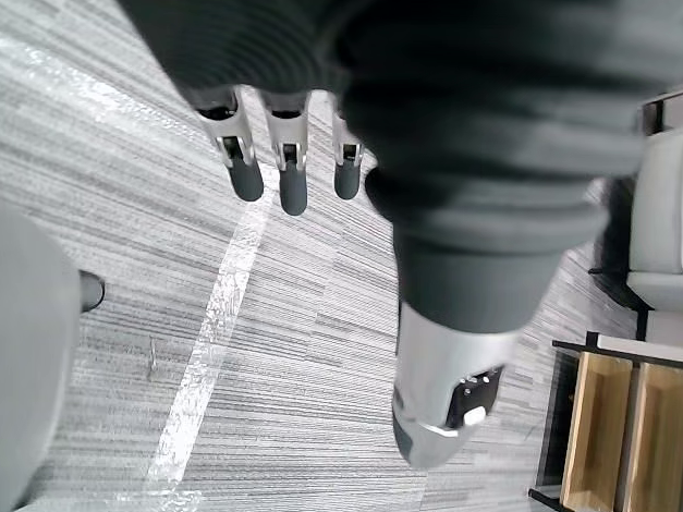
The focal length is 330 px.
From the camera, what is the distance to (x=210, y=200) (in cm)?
58.0

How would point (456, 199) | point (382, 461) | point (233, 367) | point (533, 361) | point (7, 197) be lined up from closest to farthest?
point (456, 199) < point (7, 197) < point (233, 367) < point (382, 461) < point (533, 361)

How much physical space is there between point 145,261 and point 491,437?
3.643 feet

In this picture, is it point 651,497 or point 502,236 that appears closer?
point 502,236

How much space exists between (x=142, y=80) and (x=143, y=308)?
0.35m

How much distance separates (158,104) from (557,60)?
2.033 feet

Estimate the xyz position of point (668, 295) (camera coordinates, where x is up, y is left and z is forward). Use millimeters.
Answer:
(-160, -1313, 1286)

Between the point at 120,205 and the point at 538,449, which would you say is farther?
the point at 538,449

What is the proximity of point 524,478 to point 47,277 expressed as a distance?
1502mm

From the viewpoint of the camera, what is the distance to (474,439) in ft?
3.26

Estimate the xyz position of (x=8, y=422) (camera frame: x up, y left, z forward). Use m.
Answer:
(-0.101, 0.202, 0.199)

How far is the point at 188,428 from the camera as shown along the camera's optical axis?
55.7 centimetres

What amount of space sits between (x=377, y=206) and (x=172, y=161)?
0.57 m

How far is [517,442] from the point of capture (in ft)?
3.73

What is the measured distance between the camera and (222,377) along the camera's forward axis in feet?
1.93

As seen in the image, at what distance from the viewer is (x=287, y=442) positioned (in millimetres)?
660

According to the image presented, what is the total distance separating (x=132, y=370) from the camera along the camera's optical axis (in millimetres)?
512

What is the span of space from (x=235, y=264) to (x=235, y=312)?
8.7 centimetres

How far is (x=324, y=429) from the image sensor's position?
2.329 feet

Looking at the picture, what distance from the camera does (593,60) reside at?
4.6 centimetres

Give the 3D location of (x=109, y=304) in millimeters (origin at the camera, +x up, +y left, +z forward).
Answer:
(-72, 342, 496)

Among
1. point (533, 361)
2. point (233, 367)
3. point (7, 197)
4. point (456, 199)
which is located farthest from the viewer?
point (533, 361)

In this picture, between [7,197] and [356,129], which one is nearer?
[356,129]
